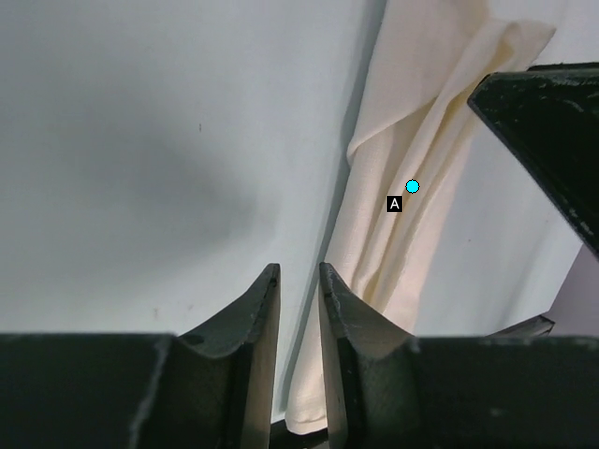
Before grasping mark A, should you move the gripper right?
yes
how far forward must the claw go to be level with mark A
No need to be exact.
76 mm
